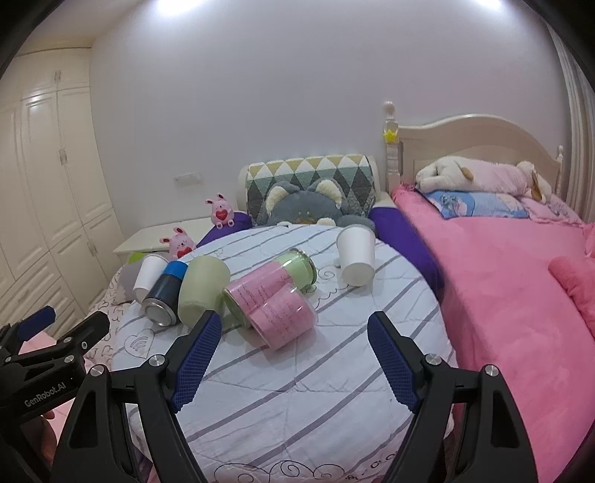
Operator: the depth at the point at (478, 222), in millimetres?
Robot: Its depth is about 742 millimetres.
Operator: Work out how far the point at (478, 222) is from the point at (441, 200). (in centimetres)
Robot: That's roughly 20.3 centimetres.
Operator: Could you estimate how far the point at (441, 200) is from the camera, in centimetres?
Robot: Close to 86.5 centimetres.
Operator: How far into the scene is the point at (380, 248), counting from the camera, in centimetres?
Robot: Somewhere near 43.6 centimetres.
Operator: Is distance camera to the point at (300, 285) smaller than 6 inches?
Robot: no
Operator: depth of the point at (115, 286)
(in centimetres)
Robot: Roughly 115.4 centimetres.
